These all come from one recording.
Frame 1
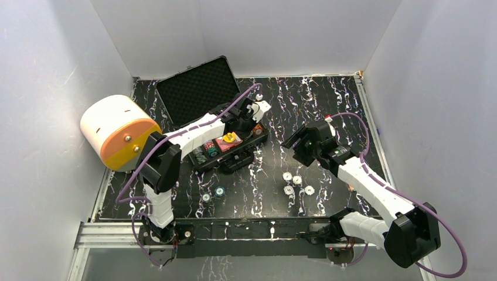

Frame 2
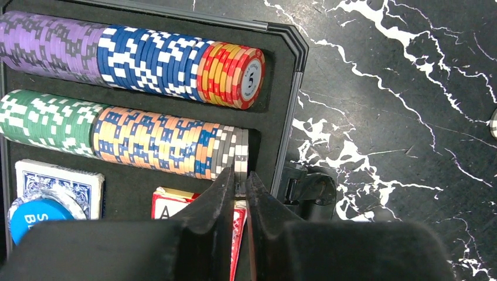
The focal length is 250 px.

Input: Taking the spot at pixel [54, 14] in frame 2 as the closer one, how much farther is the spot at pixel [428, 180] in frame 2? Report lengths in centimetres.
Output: 5.4 centimeters
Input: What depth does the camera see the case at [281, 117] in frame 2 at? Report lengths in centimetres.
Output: 16.4 centimeters
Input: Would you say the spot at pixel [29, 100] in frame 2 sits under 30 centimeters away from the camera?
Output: yes
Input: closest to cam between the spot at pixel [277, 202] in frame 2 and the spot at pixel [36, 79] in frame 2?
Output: the spot at pixel [277, 202] in frame 2
